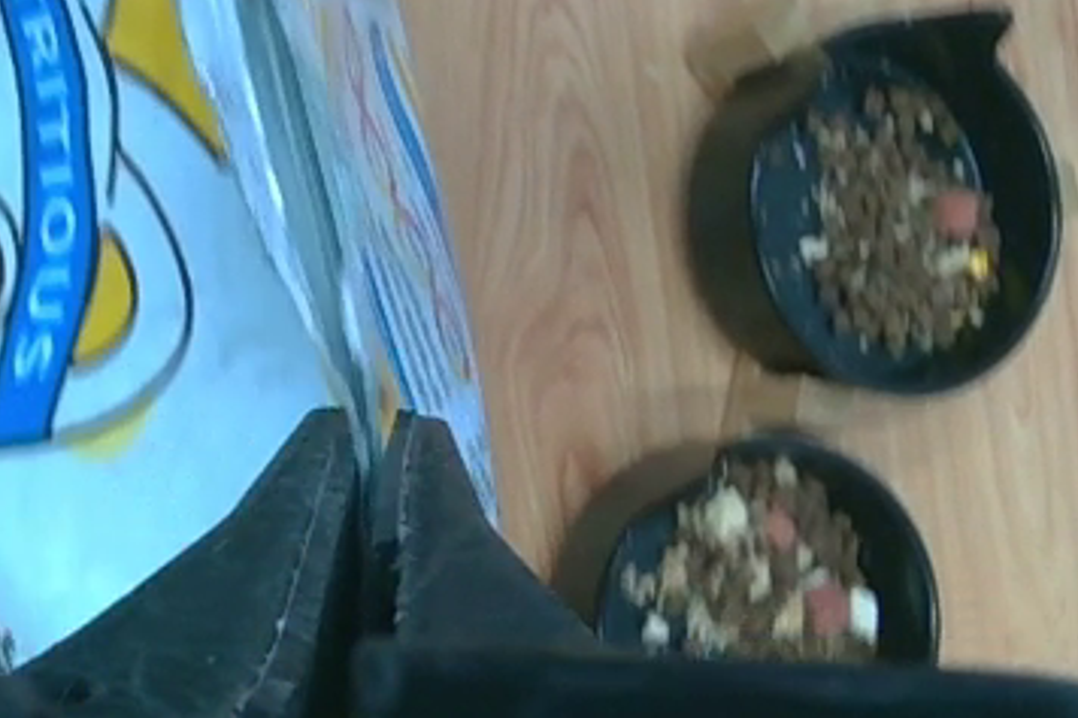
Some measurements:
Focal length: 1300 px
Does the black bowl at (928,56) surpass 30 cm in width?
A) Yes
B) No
B
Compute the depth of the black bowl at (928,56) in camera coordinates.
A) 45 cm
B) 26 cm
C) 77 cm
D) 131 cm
A
